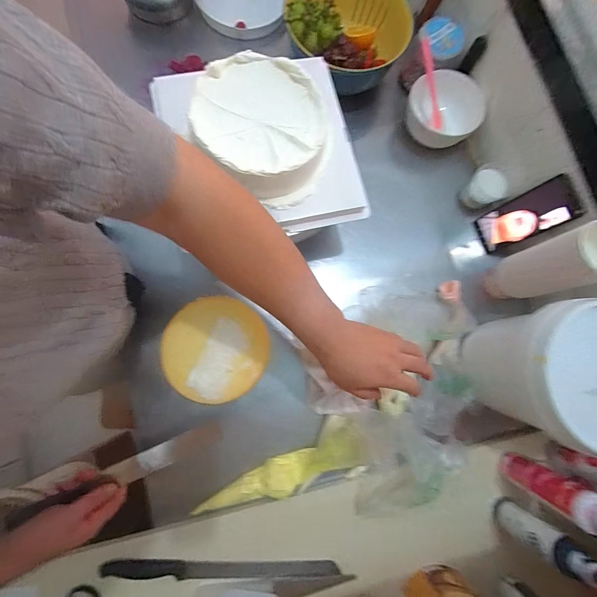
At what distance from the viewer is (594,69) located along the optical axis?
0.429 metres

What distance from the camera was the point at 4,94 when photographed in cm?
14.1

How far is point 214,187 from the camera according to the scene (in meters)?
0.235

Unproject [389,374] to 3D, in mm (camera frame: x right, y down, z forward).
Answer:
(106, 90, 339)

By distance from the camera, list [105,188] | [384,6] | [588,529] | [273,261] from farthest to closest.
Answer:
[384,6], [588,529], [273,261], [105,188]

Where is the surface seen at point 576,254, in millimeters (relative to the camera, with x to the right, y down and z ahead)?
(390, -62, 405)

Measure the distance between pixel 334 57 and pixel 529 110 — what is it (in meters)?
0.373

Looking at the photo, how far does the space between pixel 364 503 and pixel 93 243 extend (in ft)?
1.832

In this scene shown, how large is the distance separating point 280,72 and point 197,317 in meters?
0.397

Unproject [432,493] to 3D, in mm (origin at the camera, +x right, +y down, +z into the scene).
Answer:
(200, 291, 431)

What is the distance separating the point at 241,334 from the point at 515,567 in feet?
2.002

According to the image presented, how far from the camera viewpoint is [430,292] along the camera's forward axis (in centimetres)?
56.3

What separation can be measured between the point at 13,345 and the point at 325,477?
482mm

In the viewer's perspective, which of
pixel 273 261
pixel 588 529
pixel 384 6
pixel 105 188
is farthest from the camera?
pixel 384 6

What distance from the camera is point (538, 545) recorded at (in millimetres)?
421

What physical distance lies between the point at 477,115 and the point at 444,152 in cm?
8.9

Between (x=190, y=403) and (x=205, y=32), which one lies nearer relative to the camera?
(x=190, y=403)

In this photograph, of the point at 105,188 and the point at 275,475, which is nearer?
the point at 105,188

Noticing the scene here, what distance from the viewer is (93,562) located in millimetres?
441

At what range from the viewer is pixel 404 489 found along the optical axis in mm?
448

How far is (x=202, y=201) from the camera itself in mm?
232

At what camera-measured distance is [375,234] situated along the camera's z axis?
0.616 m

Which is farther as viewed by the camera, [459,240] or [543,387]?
[459,240]
